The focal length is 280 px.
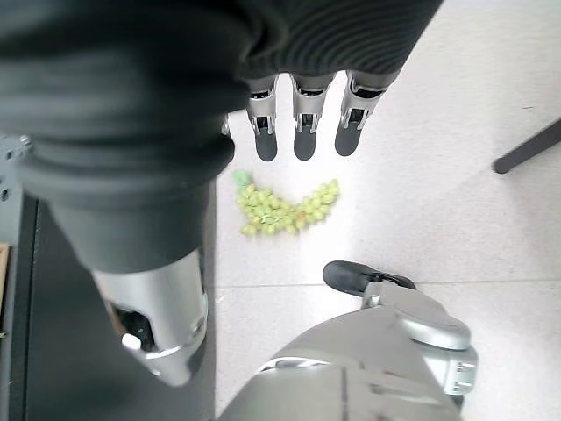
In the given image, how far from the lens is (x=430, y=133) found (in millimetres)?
745

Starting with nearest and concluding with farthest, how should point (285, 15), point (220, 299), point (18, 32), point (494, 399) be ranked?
point (18, 32) → point (285, 15) → point (494, 399) → point (220, 299)

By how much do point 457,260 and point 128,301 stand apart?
0.754m

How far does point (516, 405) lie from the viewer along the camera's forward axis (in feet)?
1.951

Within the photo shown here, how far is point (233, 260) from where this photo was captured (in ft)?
2.882

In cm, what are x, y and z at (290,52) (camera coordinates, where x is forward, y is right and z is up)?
(10.6, 0.9, 6.5)

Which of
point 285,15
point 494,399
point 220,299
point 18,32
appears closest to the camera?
point 18,32

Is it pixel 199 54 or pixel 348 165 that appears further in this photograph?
pixel 348 165

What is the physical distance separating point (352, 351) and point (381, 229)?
643 mm

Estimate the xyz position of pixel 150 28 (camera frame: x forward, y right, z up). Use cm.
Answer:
(6.1, -2.5, 4.2)

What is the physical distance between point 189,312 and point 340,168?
74.4 centimetres

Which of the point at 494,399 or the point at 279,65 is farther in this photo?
the point at 494,399

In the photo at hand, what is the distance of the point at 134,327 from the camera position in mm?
137

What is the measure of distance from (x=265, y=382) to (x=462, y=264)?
71.0cm

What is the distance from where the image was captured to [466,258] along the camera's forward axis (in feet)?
2.183

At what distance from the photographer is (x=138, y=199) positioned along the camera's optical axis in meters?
0.073

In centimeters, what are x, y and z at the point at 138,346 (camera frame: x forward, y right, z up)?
(14.3, -6.6, -6.3)

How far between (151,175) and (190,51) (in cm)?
3.1

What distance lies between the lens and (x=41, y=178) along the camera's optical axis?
0.070 metres

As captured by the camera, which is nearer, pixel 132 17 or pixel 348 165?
pixel 132 17

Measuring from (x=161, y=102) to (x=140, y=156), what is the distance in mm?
14

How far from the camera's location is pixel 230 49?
8.4 cm

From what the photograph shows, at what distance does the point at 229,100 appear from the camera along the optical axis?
86mm
